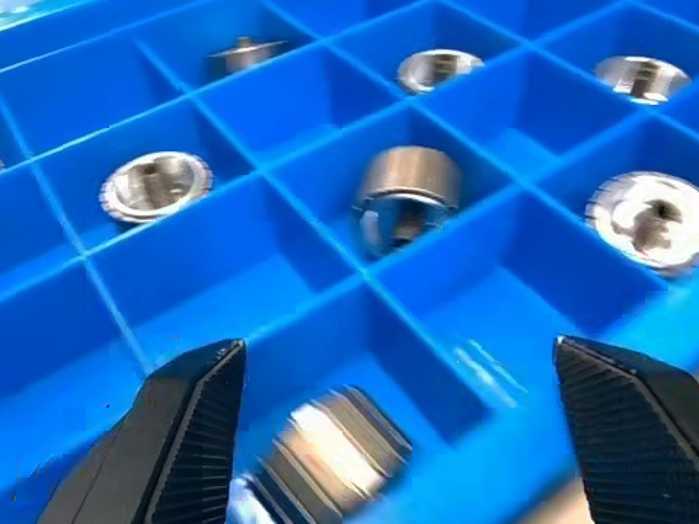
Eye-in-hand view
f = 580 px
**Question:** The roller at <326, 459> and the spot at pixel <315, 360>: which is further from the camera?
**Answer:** Farther: the spot at pixel <315, 360>

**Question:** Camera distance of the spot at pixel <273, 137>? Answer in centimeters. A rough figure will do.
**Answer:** About 23cm from the camera.

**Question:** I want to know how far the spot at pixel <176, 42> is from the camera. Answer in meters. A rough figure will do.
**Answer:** 0.23m from the camera.

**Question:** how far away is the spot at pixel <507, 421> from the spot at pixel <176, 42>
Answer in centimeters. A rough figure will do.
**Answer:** Looks like 20cm.

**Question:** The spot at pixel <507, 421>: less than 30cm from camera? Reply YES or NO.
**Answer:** YES.

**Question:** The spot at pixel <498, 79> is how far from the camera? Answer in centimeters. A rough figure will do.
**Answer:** Looks like 21cm.

